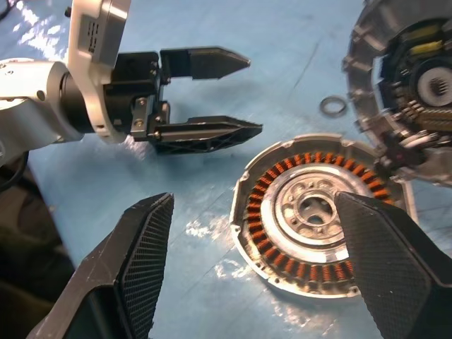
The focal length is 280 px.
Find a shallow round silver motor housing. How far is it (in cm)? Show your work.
Position in the image: (287, 234)
Opposite edges: (265, 279), (365, 145)
Span in pixels = sqrt((365 - 265)^2 + (279 - 145)^2) = 167 px
True span ≈ 9.4 cm
Distance from the camera = focal length * true span / span in pixels = 280 * 9.4 / 167 = 15.8 cm
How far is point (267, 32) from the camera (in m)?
0.30
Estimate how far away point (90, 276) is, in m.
0.06
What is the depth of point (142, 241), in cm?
7.1
